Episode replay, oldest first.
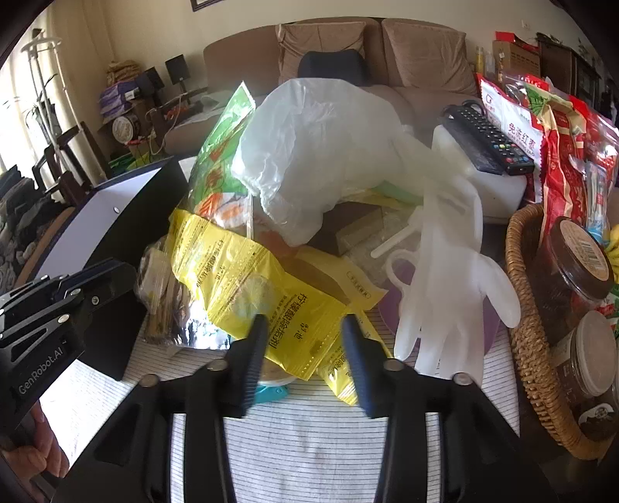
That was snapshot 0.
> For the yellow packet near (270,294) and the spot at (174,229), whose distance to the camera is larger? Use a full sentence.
Between the spot at (174,229) and the yellow packet near (270,294), the one that lies farther from the camera is the spot at (174,229).
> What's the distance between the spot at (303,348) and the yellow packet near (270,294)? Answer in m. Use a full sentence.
Taking depth into account, the spot at (303,348) and the yellow packet near (270,294) are 0.041 m apart.
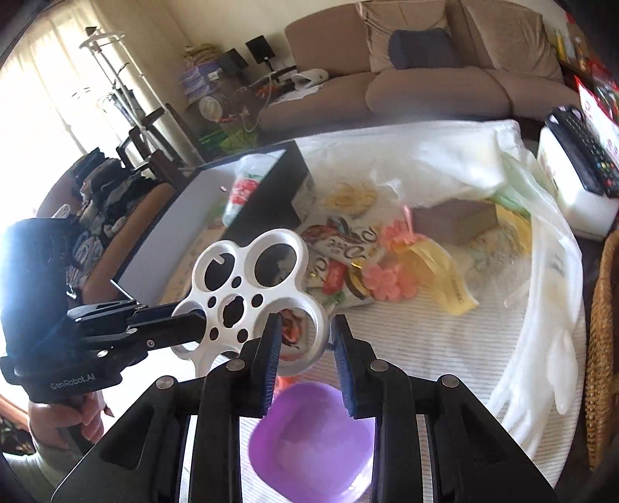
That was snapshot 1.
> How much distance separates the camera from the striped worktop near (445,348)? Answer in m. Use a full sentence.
From where the picture was taken, the striped worktop near (445,348) is about 0.191 m away.
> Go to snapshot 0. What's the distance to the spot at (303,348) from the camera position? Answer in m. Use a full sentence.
Along the camera's viewing axis, the spot at (303,348) is 0.143 m out.
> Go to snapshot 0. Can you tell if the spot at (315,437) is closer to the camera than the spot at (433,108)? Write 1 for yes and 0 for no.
1
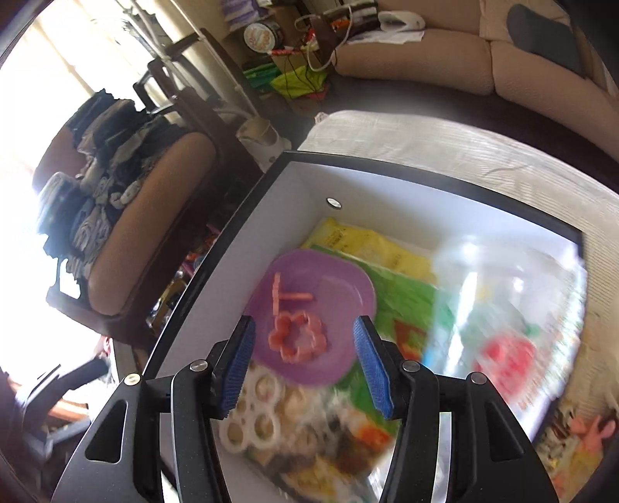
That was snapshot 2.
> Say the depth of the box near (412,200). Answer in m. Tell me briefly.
The camera depth at the box near (412,200) is 0.175 m.
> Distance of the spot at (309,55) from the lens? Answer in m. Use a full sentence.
Measured from the camera, the spot at (309,55) is 0.770 m away.
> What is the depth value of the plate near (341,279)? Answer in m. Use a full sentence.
Judging by eye, the plate near (341,279) is 0.217 m from the camera.
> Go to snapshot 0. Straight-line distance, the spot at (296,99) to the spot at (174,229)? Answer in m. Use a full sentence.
A string stretched from the spot at (296,99) to the spot at (174,229) would measure 0.193 m.
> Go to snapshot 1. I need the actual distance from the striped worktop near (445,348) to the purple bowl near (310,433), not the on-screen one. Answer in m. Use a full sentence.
The striped worktop near (445,348) and the purple bowl near (310,433) are 0.158 m apart.
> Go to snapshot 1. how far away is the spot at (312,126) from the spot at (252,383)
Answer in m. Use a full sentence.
The 3D distance between the spot at (252,383) and the spot at (312,126) comes to 1.122 m.
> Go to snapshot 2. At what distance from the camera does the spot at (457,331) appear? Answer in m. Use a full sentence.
The spot at (457,331) lies at roughly 0.111 m from the camera.
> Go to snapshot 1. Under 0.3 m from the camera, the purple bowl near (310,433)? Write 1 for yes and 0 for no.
1
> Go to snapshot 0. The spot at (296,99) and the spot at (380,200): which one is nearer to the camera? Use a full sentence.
Of the spot at (296,99) and the spot at (380,200), the camera is closer to the spot at (296,99).
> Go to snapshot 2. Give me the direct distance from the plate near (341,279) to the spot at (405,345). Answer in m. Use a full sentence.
The real-world distance between the plate near (341,279) and the spot at (405,345) is approximately 0.086 m.
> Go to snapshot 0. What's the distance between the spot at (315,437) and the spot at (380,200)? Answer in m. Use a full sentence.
A string stretched from the spot at (315,437) to the spot at (380,200) would measure 0.238 m.
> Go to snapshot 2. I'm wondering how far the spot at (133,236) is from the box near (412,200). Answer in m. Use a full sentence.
Measured point to point, the box near (412,200) and the spot at (133,236) are 0.729 m apart.
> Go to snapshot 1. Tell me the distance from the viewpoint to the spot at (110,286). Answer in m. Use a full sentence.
Relative to the camera, the spot at (110,286) sits at a depth of 0.741 m.
